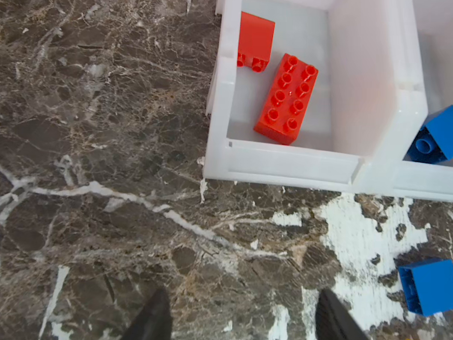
Starting at the blue brick seen at (433, 292) and applying the offset to the small red lego seen at (257, 28) twice, on which side of the small red lego seen at (257, 28) do you land, left or right?
[A] right
[B] left
[B] left

To shift the view from the blue brick seen at (433, 292) toward the long red lego seen at (279, 123), should the camera pan left or right?
[A] left
[B] right
[A] left

